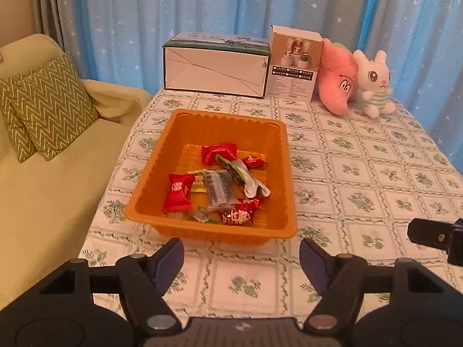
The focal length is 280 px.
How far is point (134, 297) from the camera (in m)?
0.069
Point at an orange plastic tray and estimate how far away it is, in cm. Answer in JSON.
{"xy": [189, 130], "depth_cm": 52.6}
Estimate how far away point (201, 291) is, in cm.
32.4
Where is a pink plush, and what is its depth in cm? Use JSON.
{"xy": [338, 68], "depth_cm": 69.3}
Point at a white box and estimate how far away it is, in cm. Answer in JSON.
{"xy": [199, 61], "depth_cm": 66.4}
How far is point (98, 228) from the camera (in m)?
0.368
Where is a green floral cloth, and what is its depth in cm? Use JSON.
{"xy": [365, 175], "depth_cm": 52.9}
